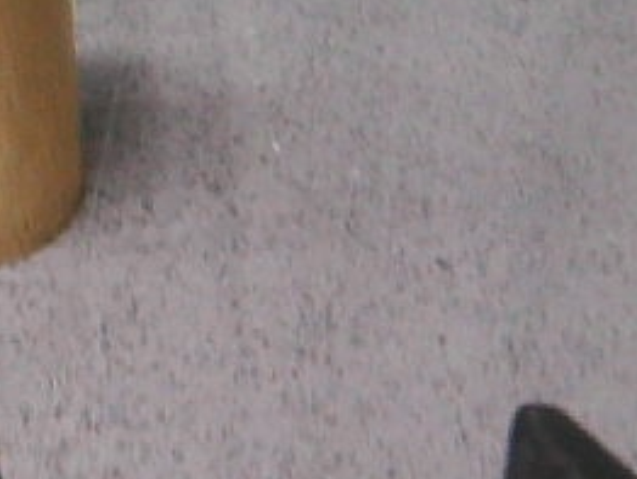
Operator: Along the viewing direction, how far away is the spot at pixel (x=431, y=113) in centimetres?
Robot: 46.5
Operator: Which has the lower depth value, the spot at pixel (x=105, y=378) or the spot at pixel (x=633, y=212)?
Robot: spot at pixel (x=105, y=378)
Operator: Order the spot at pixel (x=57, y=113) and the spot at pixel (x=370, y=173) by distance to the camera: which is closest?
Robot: spot at pixel (x=57, y=113)
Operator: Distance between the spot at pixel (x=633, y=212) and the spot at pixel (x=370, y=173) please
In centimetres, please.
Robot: 9.4
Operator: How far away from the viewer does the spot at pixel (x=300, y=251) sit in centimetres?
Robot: 40.8
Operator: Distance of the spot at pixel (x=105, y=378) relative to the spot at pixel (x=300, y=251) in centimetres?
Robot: 8.3
